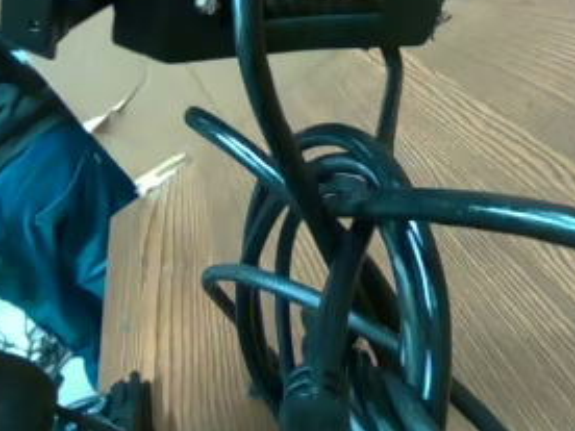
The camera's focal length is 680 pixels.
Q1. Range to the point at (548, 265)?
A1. 0.404 m

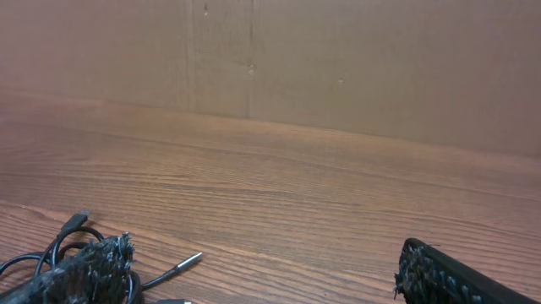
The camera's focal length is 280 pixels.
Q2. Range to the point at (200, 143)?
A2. 0.528 m

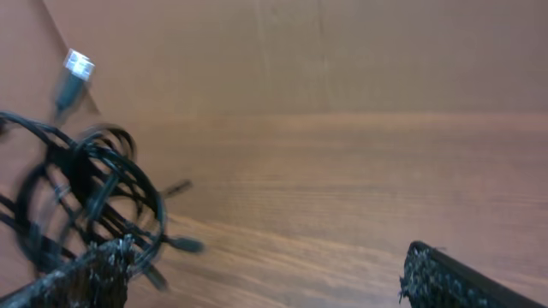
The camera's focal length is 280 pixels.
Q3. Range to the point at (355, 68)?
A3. 0.574 m

